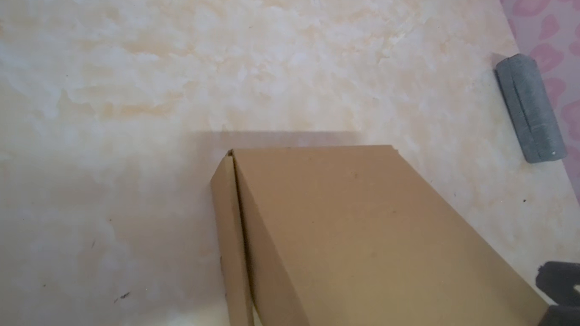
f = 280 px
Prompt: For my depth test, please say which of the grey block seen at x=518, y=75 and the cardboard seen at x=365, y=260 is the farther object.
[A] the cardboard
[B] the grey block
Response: B

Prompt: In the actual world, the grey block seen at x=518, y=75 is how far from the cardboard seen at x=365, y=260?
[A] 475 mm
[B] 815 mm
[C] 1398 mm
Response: A

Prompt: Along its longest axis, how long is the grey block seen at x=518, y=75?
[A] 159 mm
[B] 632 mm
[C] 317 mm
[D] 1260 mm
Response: A

